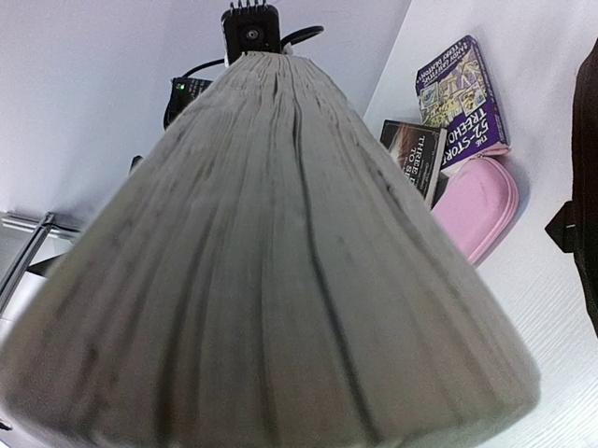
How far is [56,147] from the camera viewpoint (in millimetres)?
620

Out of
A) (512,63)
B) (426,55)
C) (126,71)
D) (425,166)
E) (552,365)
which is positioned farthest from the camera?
(126,71)

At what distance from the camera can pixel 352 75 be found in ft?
2.188

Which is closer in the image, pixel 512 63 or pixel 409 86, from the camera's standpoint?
pixel 512 63

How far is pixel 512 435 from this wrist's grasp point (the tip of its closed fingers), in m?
0.325

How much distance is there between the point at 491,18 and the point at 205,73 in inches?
21.36

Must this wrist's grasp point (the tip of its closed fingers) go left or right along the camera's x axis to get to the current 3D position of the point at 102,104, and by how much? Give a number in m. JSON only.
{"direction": "left", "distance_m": 0.423}

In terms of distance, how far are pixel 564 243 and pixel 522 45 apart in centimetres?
26.1

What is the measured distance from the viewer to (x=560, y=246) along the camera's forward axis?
0.809ft

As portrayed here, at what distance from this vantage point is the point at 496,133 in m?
0.325

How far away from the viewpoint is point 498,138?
0.322 metres

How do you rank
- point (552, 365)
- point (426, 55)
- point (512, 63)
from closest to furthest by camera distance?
point (552, 365), point (512, 63), point (426, 55)

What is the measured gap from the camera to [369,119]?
67.9 cm

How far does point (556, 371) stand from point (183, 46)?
2.568ft

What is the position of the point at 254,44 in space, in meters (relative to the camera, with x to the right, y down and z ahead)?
(-0.025, -0.118, 0.187)

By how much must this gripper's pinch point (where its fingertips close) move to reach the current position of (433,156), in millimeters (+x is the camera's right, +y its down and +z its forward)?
(195, -147, 322)

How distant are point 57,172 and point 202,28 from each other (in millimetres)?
499

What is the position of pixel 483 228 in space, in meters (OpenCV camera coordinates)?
(0.208, 0.004, 0.309)

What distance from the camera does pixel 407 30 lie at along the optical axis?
0.564 m

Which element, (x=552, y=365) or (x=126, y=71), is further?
(x=126, y=71)

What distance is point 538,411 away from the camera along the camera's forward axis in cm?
22.0

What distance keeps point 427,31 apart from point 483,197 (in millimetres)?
393

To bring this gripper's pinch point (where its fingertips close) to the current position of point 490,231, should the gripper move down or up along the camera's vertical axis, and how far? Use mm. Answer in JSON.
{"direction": "up", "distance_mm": 43}

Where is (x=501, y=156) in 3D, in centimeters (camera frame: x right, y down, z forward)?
(26.0, -8.5, 33.7)

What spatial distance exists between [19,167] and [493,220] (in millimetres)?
993

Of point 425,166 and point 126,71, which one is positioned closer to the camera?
point 425,166

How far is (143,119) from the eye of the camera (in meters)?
0.638
